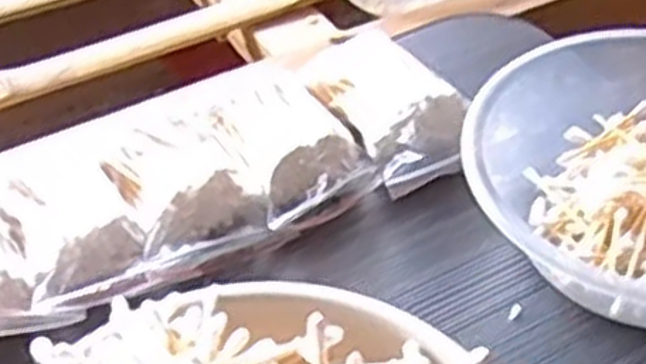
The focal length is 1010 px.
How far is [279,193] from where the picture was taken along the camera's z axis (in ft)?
1.58

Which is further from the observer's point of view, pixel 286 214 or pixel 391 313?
pixel 286 214

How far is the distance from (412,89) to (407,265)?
0.10 metres

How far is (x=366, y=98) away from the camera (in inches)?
20.58

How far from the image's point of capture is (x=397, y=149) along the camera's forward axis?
0.49m

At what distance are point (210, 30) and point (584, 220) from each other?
0.33m

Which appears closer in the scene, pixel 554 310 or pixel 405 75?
pixel 554 310

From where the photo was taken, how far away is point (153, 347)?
1.126 feet

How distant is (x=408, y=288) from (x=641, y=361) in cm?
10.4

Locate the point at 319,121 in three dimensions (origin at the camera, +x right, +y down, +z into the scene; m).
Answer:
(-0.002, -0.031, 0.508)

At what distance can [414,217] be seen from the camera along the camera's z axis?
494mm

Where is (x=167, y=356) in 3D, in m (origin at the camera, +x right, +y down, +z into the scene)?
(-0.053, 0.059, 0.342)

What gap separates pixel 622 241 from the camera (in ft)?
1.48

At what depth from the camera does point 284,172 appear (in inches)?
18.96

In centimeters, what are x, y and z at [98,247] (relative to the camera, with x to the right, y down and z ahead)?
(-10.3, 3.0, 45.8)

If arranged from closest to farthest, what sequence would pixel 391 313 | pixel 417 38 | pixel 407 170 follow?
pixel 391 313, pixel 407 170, pixel 417 38

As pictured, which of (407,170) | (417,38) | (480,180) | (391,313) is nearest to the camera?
(391,313)

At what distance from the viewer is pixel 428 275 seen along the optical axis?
0.47 meters

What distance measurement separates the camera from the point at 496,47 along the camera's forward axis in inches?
23.87

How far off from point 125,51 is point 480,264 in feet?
1.05

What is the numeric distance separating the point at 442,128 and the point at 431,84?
0.03 m

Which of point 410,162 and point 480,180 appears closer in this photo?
point 480,180

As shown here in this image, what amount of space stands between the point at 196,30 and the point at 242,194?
9.67 inches
